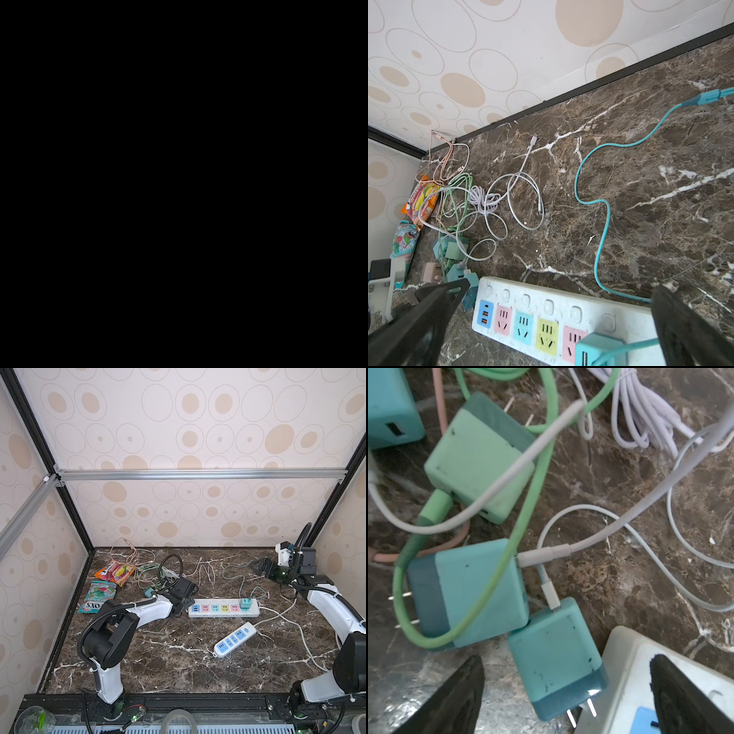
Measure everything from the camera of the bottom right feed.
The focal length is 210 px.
TCP to the plug located at (554,660) along tool axis: 0.7cm
fingertip-to-plug located at (554,660) lateral offset: 0.5cm left
